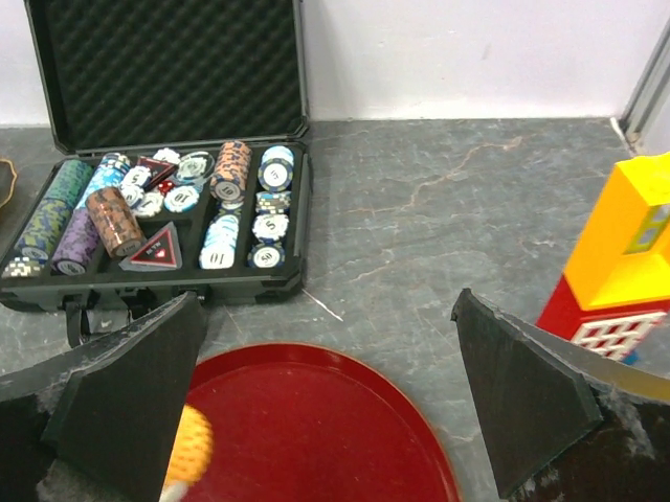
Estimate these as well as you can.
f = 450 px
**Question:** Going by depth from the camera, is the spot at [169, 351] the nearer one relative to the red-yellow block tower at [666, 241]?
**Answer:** Yes

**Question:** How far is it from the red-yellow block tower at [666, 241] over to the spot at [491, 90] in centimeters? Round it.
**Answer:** I'd say 42 centimetres.

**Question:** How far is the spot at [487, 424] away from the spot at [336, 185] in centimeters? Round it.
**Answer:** Roughly 48 centimetres.

